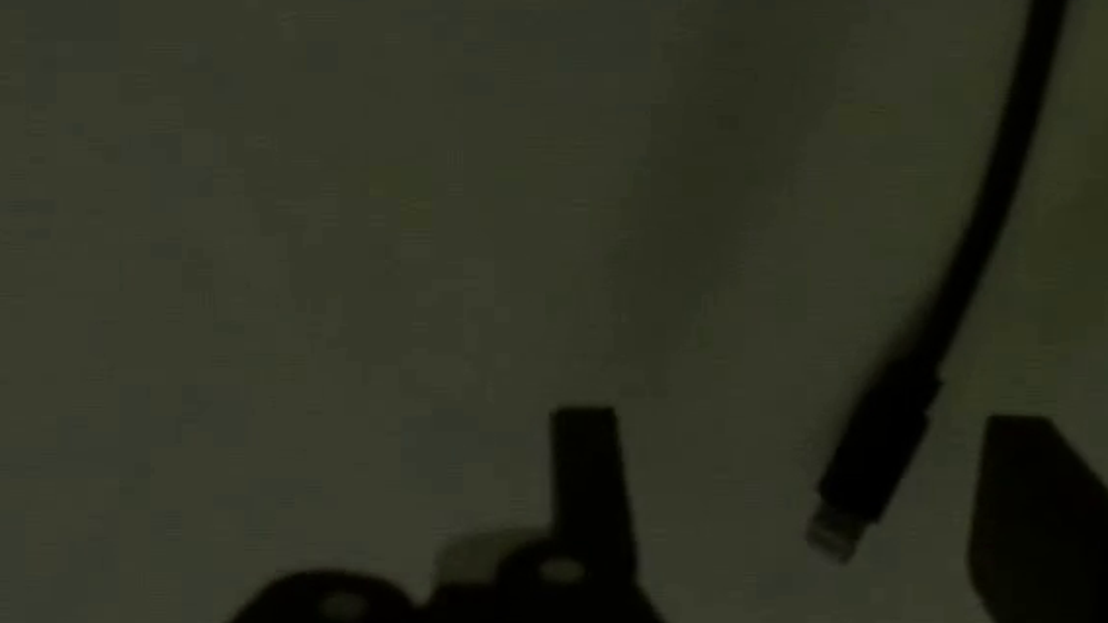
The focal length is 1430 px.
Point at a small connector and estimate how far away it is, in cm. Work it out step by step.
Pixel: (892, 413)
Edges: (824, 551), (917, 366)
Span in pixels = sqrt((917 - 824)**2 + (551 - 366)**2) = 207 px
Physical span ~ 2.9 cm
Distance from the camera = focal length * physical span / span in pixels = 1430 * 2.9 / 207 = 20.0 cm
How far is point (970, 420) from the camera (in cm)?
18.9
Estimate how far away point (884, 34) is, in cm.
17.0
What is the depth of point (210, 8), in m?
0.17
